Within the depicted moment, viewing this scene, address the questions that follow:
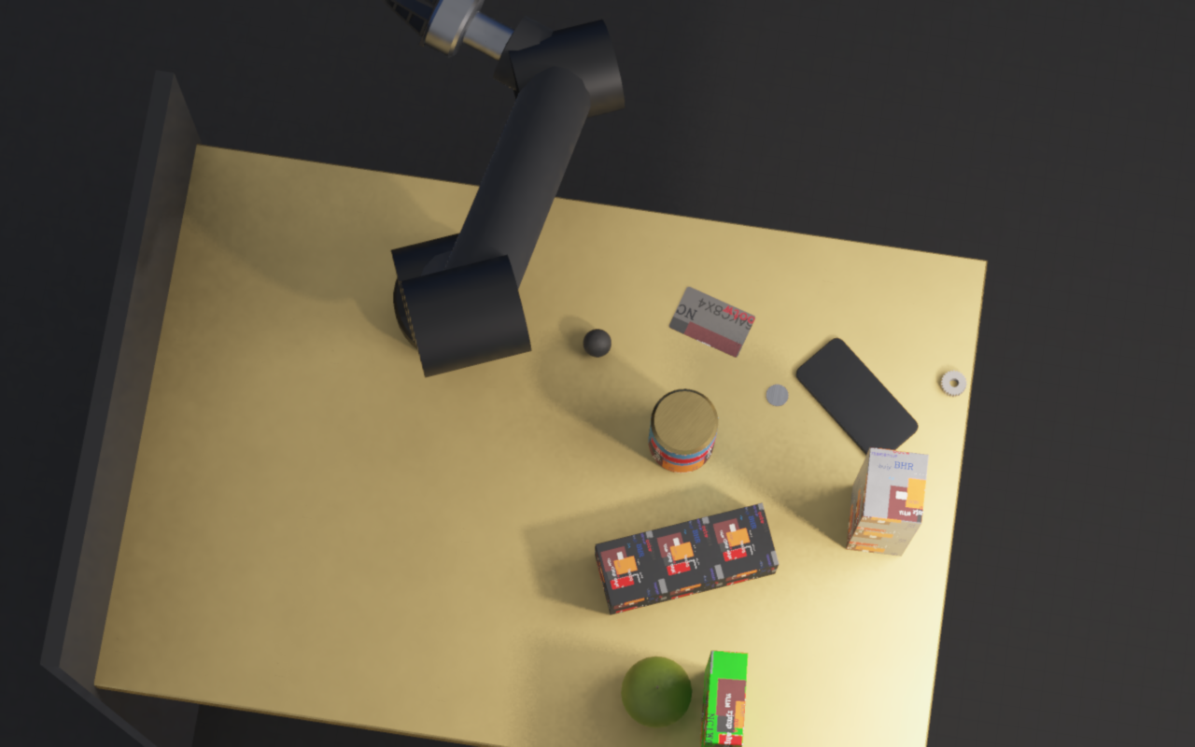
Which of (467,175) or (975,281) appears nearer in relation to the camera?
(975,281)

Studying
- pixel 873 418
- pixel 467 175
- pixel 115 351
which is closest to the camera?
pixel 115 351

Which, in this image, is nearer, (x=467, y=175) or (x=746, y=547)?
(x=746, y=547)

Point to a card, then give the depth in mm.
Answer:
[711, 321], 3421 mm

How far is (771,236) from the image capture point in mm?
3446

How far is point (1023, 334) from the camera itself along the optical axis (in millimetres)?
4288

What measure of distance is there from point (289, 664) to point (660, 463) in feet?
1.53

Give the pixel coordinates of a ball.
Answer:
(597,343)

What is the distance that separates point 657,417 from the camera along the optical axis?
3283mm

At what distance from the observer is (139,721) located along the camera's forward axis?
3670mm

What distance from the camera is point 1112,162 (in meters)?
4.35

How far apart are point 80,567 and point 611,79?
79.0cm

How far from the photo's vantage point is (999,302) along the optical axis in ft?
14.10

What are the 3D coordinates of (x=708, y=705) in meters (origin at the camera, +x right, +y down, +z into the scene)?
(0.116, 0.348, 3.163)

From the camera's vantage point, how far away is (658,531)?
329.8cm

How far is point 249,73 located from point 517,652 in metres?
1.34

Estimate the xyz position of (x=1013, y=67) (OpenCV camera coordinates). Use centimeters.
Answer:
(60.4, -44.4, 437.9)

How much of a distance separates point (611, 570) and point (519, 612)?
0.414 ft

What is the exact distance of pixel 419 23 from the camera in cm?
341.3
